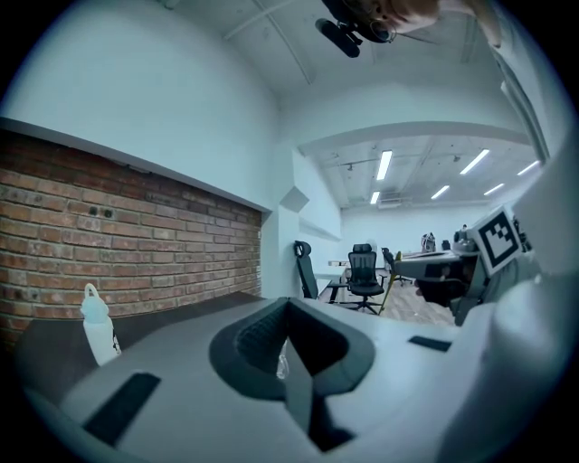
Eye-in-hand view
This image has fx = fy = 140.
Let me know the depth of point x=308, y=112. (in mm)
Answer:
approximately 1235 millimetres
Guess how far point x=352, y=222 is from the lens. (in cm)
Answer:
approximately 495.0 centimetres
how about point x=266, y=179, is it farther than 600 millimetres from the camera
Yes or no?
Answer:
yes
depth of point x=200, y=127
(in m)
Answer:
approximately 0.571 metres
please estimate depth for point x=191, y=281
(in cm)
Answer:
approximately 63.7 centimetres
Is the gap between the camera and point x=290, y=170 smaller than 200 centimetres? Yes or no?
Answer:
yes
